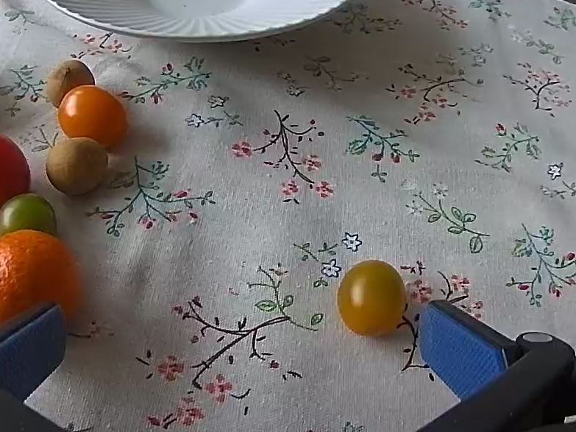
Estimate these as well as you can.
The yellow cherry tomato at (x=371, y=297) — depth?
21 cm.
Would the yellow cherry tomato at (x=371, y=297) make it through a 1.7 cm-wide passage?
No.
